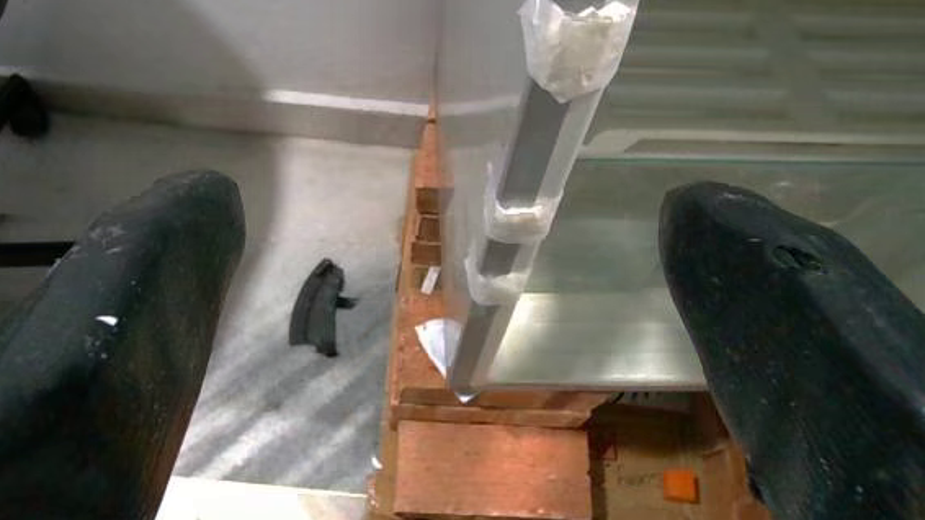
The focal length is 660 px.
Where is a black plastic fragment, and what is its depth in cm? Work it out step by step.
Location: (312, 324)
Endpoints: (310, 344), (338, 267)
Apparent size = sqrt((338 - 310)^2 + (344 - 267)^2) = 82 px
Physical size: about 10.6 cm
Distance from the camera = focal length * physical size / apparent size = 660 * 10.6 / 82 = 85.3 cm
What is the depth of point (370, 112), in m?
0.94
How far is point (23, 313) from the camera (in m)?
0.06
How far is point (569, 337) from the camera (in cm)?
59.3
